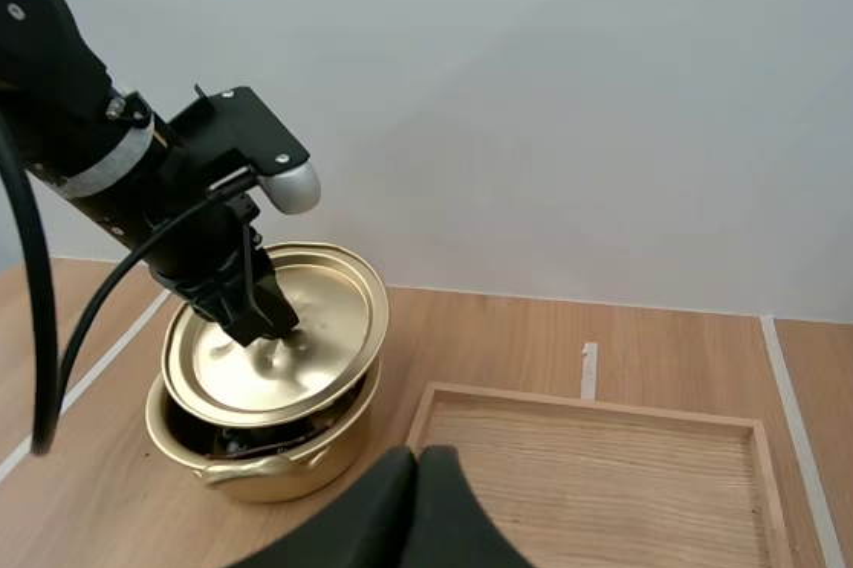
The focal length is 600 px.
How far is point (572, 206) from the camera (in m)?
0.53
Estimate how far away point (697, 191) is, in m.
0.50
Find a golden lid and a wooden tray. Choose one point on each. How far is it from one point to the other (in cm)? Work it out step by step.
Golden lid: pixel (271, 382), depth: about 41.6 cm
Wooden tray: pixel (647, 509), depth: about 41.0 cm
Gap in the image plane: about 27.6 cm
Depth gap = 41.6 - 41.0 = 0.6 cm
Straight-line distance = sqrt(gap in the image plane^2 + depth gap^2) = sqrt(27.6^2 + 0.6^2) = 27.6 cm
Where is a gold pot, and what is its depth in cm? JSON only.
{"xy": [285, 475], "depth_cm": 37.6}
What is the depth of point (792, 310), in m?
0.56
